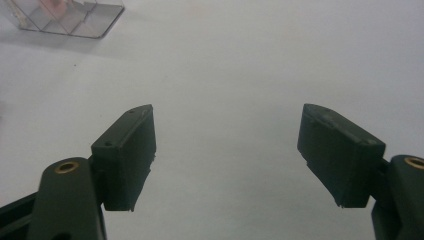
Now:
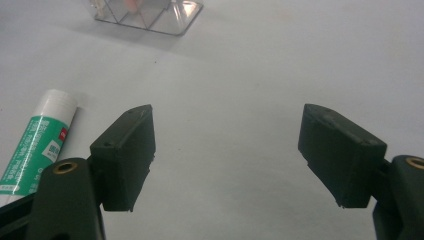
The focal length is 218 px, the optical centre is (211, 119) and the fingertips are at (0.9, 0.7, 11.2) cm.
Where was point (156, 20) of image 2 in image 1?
[78, 25]
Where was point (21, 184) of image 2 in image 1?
out of view
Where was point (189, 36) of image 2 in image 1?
[109, 38]
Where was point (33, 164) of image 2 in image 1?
out of view
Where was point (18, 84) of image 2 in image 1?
out of view
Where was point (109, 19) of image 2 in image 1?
[33, 28]
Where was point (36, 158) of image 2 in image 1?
out of view
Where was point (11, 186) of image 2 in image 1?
out of view
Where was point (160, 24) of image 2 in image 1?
[81, 29]
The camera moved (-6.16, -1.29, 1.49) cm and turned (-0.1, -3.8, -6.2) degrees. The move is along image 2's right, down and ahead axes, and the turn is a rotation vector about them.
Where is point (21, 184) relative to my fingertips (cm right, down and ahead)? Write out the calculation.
In image 1: out of view, so can't triangulate
Estimated depth: about 13.9 cm
Right of the camera = (x - centre x) * depth / focal length = (21 - 211) * 13.9 / 218 = -12.1 cm
Down from the camera = (y - centre y) * depth / focal length = (184 - 119) * 13.9 / 218 = 4.1 cm
Offset = (right, down, depth) - fingertips = (-12.1, 4.1, 13.9) - (0.9, 0.7, 11.2) = (-13.0, 3.4, 2.7) cm
Would closing now pinch that exact spot? no
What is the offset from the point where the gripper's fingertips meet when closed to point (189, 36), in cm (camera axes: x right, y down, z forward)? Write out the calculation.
In image 1: (109, 38)
Lens distortion: small
Corrected for the turn = (109, 38) rotated by (0.1, 3.8, 6.2) degrees = (135, 30)
Disparity in x = 135 - 189 = -54 px
Pixels from centre = 135 - 211 = -76 px
Depth = (focal length * move right - pixels from centre * move ahead) / disparity = (218 * (-6.16) - (-76) * 1.49) / (-54) = (-1342.88 - (-113.24)) / (-54) = -1229.64 / (-54) = 22.8 cm
Right of the camera = (x - centre x) * depth / focal length = (189 - 211) * 22.8 / 218 = -2.3 cm
Down from the camera = (y - centre y) * depth / focal length = (36 - 119) * 22.8 / 218 = -8.7 cm
Offset = (right, down, depth) - fingertips = (-2.3, -8.7, 22.8) - (0.9, 0.7, 11.2) = (-3.2, -9.4, 11.6) cm
Would closing now pinch that exact spot? no
